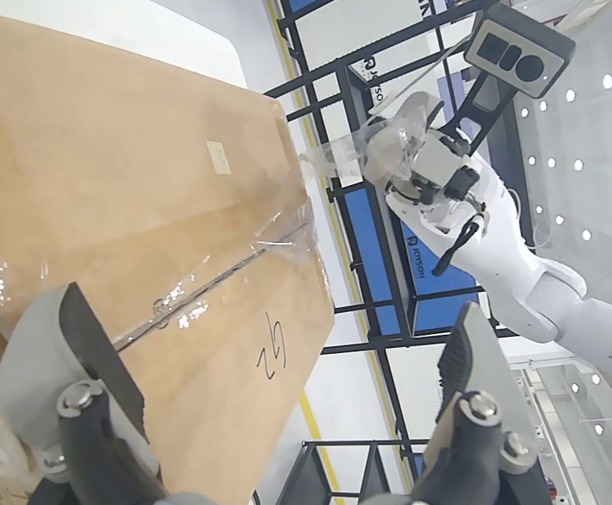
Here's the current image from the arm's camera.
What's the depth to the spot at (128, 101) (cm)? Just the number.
16.0
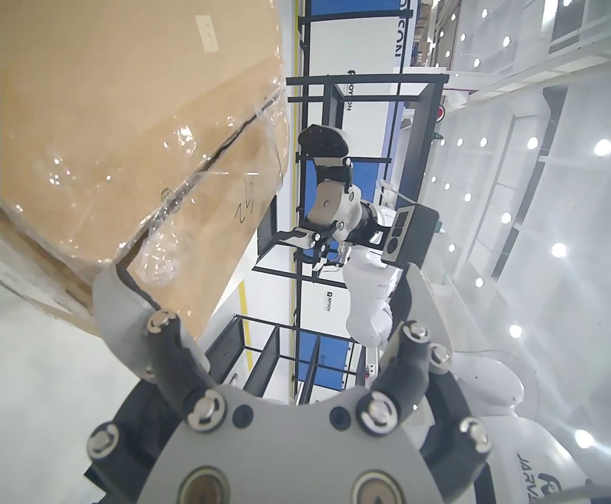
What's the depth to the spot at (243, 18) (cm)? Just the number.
15.4
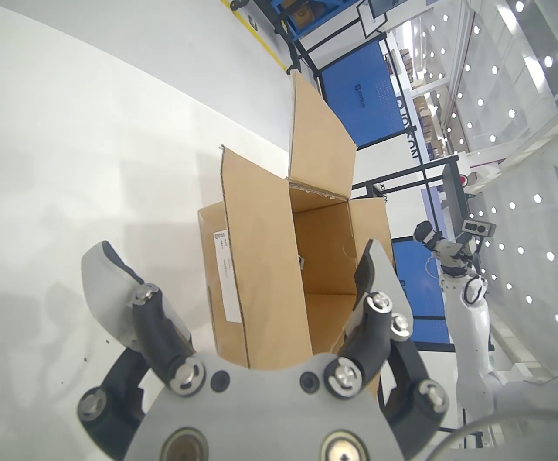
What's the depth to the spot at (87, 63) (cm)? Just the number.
22.1
